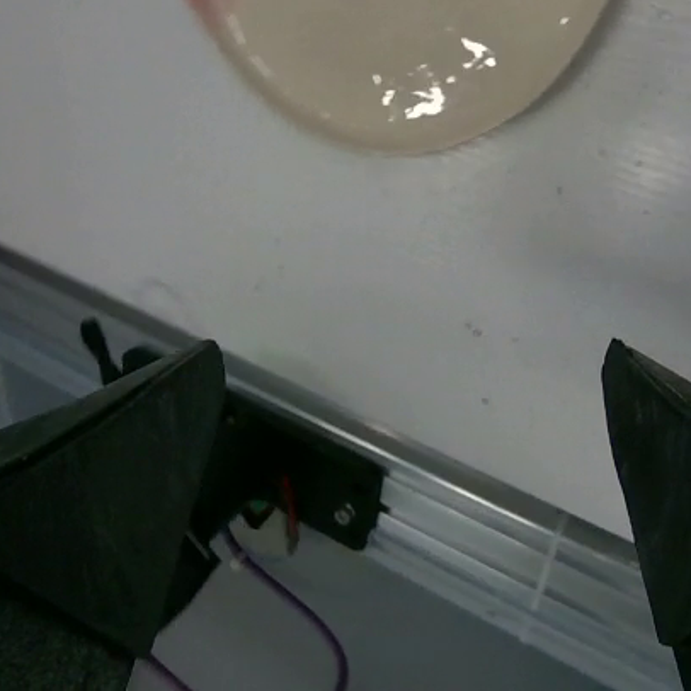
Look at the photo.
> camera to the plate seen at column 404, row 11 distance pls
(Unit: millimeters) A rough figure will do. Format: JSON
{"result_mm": 276}
